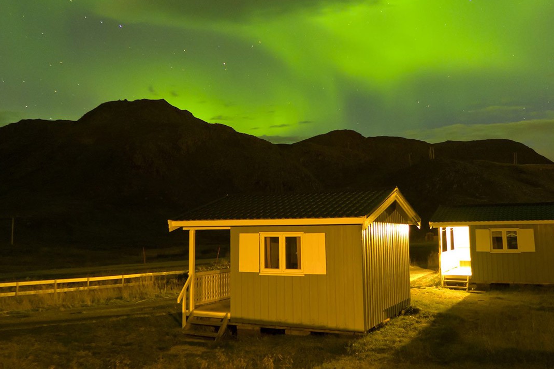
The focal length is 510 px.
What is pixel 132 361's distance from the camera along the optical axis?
12.6m

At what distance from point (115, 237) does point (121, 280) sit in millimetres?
41935

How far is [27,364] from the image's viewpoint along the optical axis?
11520mm

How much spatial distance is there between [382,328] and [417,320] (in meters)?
1.95

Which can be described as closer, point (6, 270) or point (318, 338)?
point (318, 338)

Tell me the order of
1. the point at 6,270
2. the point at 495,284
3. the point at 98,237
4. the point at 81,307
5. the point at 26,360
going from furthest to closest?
the point at 98,237
the point at 6,270
the point at 495,284
the point at 81,307
the point at 26,360

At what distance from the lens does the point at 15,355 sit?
12.2 metres

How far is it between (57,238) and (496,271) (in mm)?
53581

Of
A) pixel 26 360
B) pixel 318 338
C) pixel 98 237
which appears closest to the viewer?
pixel 26 360

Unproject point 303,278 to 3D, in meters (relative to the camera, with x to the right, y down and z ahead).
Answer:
(0.75, 2.63, 14.63)

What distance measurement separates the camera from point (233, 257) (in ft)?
51.8

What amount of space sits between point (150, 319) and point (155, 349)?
413 cm

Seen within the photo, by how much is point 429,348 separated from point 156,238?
196ft

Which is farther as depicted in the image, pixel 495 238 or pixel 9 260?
pixel 9 260

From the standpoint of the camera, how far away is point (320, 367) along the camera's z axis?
11.0 metres

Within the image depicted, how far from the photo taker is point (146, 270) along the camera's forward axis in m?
32.4

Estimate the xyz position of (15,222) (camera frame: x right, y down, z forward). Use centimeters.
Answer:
(-3229, 465, 6332)

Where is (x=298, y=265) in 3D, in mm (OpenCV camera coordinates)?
(609, 2294, 14792)

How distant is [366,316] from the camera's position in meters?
14.1

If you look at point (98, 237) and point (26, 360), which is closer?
point (26, 360)

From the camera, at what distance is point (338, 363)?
11.3 meters

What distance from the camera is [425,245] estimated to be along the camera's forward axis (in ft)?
169

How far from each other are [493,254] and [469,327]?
10258 mm
